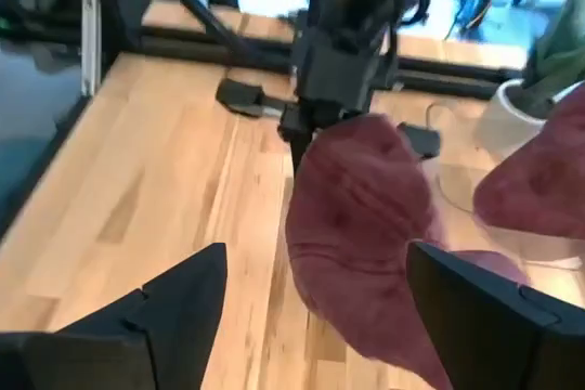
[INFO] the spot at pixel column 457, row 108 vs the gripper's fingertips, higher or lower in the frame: higher
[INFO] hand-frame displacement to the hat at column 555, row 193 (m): 0.24 to the right, then 0.06 down, then 0.22 forward
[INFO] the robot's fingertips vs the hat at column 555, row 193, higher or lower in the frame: lower
